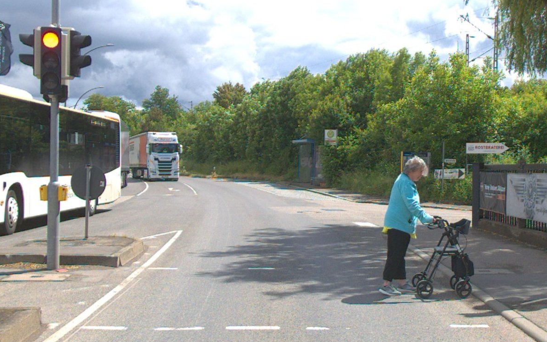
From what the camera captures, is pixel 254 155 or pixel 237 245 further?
pixel 254 155

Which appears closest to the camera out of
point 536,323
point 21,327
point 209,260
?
point 21,327

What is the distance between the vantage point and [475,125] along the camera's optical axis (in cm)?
3531

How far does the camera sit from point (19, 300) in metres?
8.33

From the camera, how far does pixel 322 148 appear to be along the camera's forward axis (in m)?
46.7

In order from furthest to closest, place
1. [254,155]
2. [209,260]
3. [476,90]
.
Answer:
[254,155]
[476,90]
[209,260]

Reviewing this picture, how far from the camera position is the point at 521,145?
3619 cm

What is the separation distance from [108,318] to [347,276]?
3.68 meters

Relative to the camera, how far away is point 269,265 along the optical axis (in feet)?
36.5

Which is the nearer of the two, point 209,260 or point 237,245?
point 209,260

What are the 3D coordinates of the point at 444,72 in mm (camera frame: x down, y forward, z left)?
(-4339, 34208, -7918)

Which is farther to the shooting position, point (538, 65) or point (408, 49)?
point (408, 49)

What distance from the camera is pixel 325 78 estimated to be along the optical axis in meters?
54.2

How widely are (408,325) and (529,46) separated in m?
15.3

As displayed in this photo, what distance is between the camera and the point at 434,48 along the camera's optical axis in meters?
35.0

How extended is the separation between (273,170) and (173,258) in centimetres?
5378

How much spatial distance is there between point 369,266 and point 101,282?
3755 millimetres

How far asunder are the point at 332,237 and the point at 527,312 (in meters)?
7.91

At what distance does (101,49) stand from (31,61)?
50.0m

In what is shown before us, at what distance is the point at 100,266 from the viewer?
34.7ft

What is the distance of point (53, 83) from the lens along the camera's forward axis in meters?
10.1

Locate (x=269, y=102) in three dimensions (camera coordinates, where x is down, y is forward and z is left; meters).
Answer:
(-5.71, 65.13, 0.36)

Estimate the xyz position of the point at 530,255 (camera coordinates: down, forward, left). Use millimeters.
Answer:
(1253, 11346, -3977)
